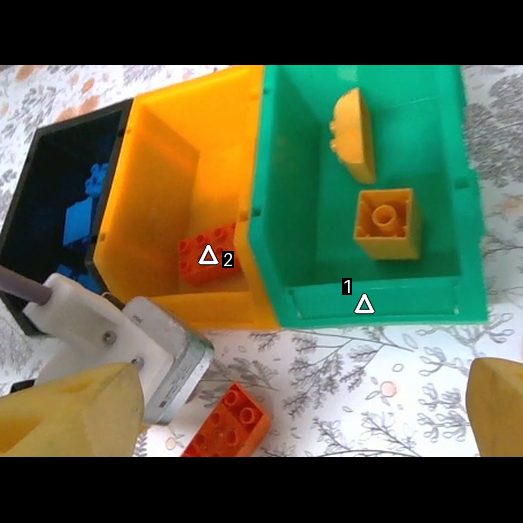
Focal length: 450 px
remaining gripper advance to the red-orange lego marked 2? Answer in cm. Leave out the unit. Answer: 22.1
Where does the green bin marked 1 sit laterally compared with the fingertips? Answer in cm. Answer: 3.7 to the right
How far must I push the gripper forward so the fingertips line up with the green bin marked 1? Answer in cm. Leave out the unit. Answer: 13.6
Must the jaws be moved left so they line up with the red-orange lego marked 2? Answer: Yep
